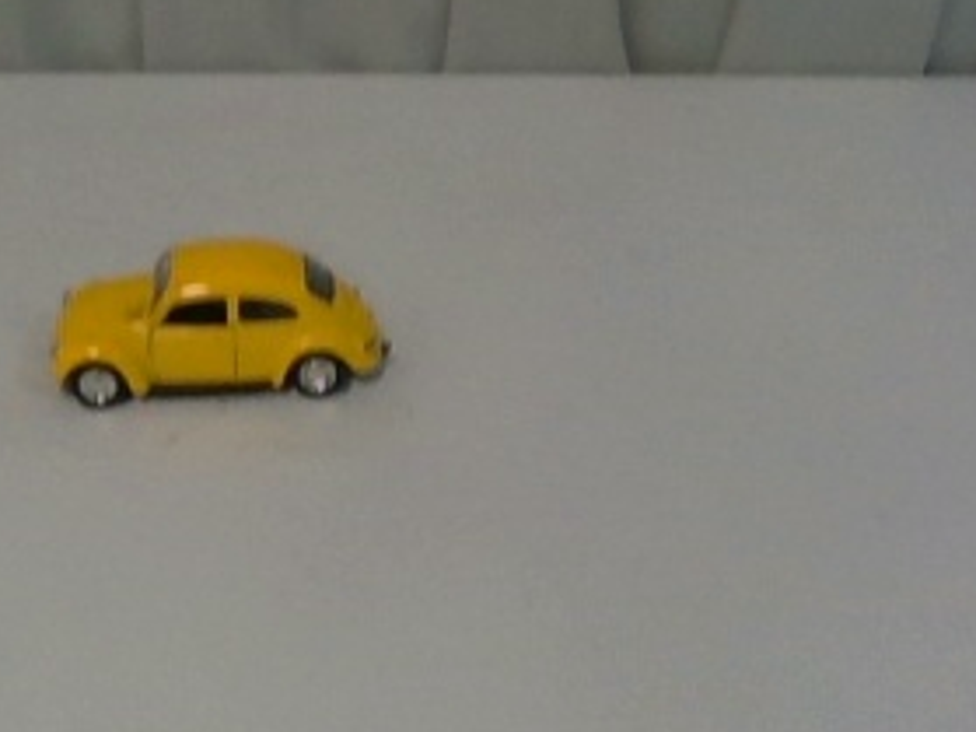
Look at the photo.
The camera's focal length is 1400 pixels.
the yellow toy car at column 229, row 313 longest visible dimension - 104 millimetres
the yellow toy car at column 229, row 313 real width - 49 millimetres
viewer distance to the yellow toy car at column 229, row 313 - 458 millimetres
